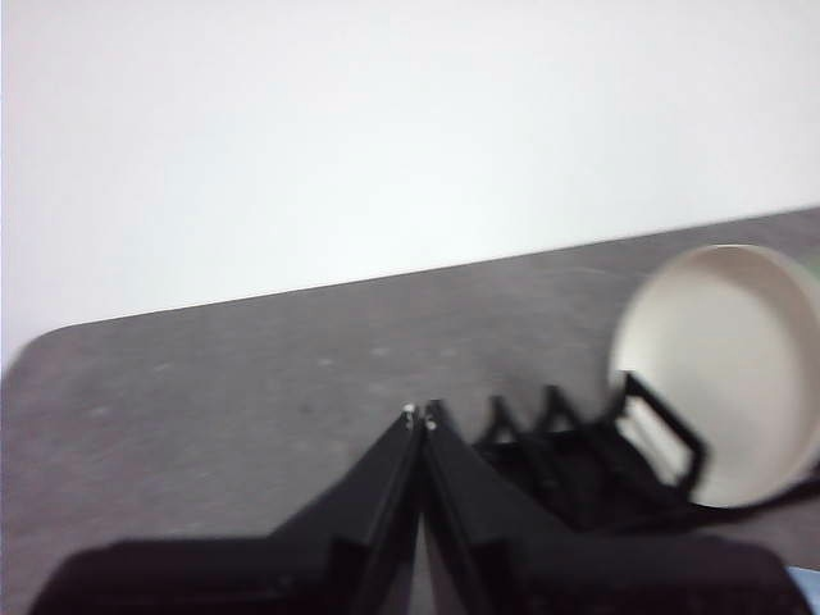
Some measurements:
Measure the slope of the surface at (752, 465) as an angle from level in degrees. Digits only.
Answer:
55
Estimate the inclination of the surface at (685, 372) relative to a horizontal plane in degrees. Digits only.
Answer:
60
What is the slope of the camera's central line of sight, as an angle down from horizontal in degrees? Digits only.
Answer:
29
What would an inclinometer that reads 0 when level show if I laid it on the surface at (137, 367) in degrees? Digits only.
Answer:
0
